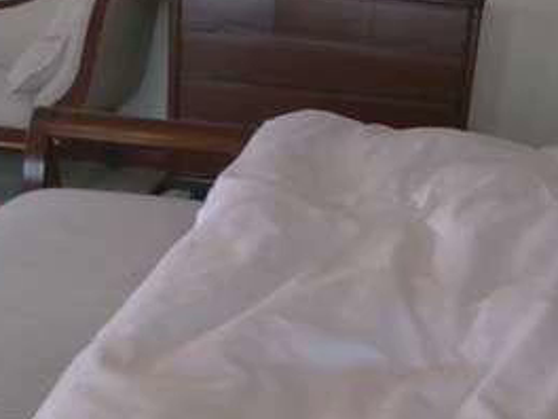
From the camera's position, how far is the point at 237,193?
104.8 centimetres

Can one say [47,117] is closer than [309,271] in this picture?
No

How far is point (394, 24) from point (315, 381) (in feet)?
8.50

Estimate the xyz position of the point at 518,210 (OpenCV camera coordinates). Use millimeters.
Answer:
(319, 2, 1089)

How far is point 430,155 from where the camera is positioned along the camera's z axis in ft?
4.60

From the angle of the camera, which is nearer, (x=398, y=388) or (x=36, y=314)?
(x=398, y=388)

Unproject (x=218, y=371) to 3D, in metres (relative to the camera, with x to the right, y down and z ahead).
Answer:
(-0.042, 0.116, 0.595)

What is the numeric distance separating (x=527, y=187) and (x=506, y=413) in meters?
0.68

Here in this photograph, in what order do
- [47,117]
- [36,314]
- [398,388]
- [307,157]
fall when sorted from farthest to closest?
[47,117] → [307,157] → [36,314] → [398,388]

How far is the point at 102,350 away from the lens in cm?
60.2

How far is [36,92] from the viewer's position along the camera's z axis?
3.06 m

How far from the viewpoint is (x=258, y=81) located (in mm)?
3159

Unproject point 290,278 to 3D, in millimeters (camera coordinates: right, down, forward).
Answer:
(12, 66, 794)

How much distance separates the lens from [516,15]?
3.45 meters

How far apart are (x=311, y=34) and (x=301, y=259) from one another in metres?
2.35

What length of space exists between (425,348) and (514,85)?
2999 millimetres

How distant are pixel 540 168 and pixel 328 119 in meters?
0.43

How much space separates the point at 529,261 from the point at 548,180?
42.5 cm

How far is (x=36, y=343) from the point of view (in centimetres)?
103.8

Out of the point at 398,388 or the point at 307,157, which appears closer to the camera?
the point at 398,388

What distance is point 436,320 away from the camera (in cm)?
76.9

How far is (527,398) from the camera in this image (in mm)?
622

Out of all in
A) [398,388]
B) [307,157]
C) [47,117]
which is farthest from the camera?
[47,117]
